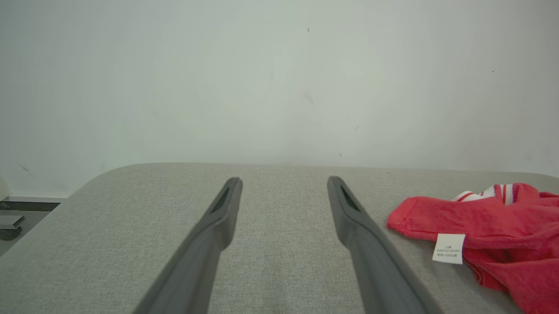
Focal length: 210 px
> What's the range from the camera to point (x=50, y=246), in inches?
around 9.1 in
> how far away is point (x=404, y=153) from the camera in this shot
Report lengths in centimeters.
around 70.0 cm
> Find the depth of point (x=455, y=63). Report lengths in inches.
around 22.5 in
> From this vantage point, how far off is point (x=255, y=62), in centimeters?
around 54.6 cm
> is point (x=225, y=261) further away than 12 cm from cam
yes
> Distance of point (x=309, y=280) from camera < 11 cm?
no
